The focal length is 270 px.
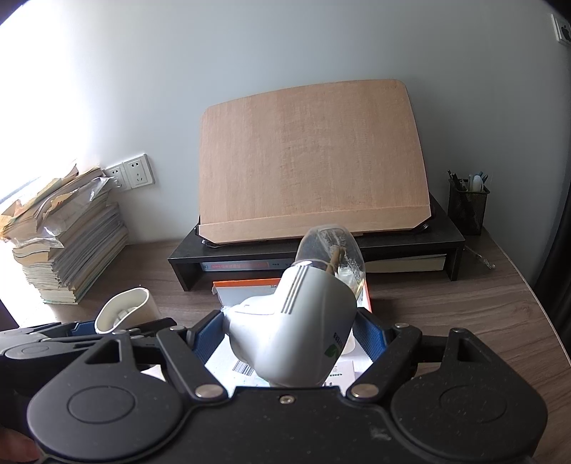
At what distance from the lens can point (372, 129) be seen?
15.29 inches

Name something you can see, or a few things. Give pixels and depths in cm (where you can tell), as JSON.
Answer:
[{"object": "box", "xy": [247, 283], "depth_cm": 39.6}, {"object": "clear bulb", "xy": [331, 253]}, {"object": "mesh pen holder", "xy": [467, 202]}]

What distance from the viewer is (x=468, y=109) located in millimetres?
394

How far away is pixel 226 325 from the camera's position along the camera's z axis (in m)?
0.122

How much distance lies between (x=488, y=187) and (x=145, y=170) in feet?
2.740

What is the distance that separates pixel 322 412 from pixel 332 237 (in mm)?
95

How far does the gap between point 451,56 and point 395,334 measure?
1.838ft

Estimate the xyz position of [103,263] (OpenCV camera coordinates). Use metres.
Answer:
(-0.509, 0.038, 0.607)

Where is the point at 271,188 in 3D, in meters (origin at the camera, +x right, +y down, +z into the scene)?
(-0.027, -0.100, 0.427)

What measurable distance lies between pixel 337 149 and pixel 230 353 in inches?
13.70

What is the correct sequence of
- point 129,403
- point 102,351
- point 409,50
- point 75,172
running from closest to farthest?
point 129,403 → point 102,351 → point 409,50 → point 75,172

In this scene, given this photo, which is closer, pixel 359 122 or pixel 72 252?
pixel 359 122

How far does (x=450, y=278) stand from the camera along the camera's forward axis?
1.215ft

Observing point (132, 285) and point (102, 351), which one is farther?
point (132, 285)

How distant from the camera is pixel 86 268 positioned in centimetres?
53.3

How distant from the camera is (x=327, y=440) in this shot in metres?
0.042

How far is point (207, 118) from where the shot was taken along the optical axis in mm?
458

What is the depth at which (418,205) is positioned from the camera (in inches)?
14.68
